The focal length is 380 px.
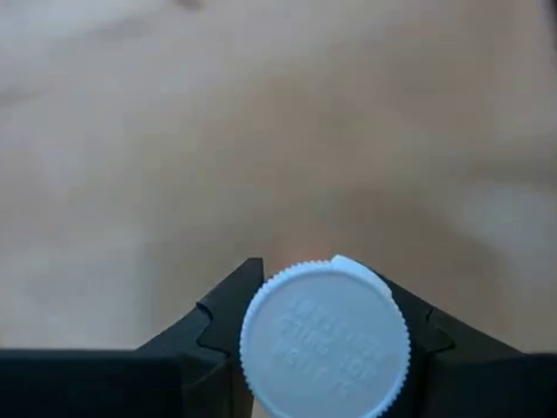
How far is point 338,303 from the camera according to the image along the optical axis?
2.25 inches

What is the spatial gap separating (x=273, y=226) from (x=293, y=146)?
0.028m

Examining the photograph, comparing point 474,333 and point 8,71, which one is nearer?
point 474,333

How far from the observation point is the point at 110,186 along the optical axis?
0.134 metres

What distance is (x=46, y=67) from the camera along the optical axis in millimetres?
133

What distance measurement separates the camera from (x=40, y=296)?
134 mm

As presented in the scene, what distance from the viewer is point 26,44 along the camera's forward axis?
5.25 inches

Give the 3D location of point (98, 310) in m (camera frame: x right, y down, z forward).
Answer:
(-0.065, 0.037, 0.135)

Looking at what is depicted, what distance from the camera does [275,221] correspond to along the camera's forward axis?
127 mm

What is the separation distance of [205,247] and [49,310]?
63 mm

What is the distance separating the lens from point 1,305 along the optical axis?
0.135m

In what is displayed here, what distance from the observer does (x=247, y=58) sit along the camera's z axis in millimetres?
127

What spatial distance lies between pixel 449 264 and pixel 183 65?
4.36 inches

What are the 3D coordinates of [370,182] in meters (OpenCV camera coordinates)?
(0.030, -0.009, 0.123)

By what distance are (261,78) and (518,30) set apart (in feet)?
0.265

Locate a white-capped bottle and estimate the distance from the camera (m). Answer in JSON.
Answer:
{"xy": [324, 340], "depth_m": 0.056}

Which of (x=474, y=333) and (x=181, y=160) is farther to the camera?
(x=181, y=160)
